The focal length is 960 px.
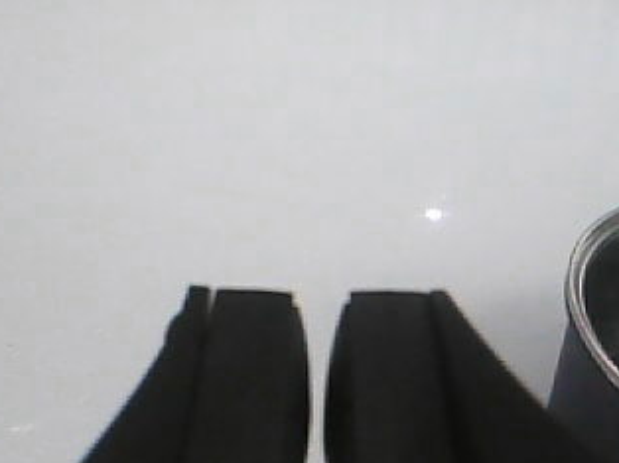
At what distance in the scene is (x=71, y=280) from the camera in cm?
51.5

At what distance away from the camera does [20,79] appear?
67.5 centimetres

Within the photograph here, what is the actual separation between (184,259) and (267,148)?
121 mm

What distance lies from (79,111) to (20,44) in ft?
0.358

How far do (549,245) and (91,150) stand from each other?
286 mm

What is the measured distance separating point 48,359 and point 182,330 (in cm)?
38.4

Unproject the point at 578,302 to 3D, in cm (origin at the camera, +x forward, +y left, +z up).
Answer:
(38.5, -10.6, -2.8)

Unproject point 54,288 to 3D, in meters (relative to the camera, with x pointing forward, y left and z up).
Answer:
(0.511, 0.132, -0.029)

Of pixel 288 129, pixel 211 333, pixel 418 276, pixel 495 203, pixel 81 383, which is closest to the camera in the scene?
pixel 211 333

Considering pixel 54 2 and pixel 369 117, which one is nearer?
pixel 369 117

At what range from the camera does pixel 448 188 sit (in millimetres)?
596

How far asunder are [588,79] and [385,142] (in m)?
0.188

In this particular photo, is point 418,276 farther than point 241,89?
No

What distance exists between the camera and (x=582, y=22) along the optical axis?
798 mm

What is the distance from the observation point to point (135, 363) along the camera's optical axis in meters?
0.471

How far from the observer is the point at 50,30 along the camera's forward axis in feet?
2.420

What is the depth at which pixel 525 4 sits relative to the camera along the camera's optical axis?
0.822m

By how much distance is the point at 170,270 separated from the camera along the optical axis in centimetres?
52.4

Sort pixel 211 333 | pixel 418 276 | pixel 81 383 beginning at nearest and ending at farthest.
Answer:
pixel 211 333 → pixel 81 383 → pixel 418 276

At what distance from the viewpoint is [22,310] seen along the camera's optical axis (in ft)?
1.628

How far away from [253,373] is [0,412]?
376 millimetres

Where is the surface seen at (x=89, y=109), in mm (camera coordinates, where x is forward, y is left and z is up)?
(651, 149, 83)

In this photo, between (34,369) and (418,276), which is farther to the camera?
(418,276)
